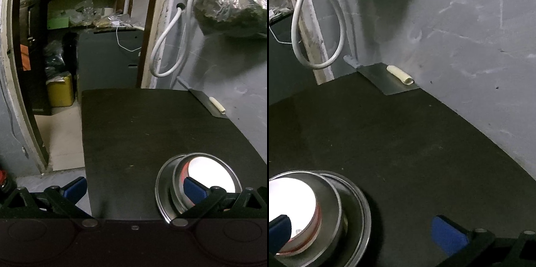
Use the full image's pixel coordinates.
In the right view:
| deeper object, the steel plate at [362, 225] vs pixel [401, 175] | Pixel [401, 175]. |
| farther from camera (the steel bowl at [328, 219] vs pixel [346, 17]) | Pixel [346, 17]. |
| pixel [372, 4] depth from viewpoint | 513mm. |
| pixel [379, 59] z-depth | 626mm. |
| pixel [421, 28] range from camera | 407mm. |
| pixel [465, 72] z distance from camera | 360mm. |
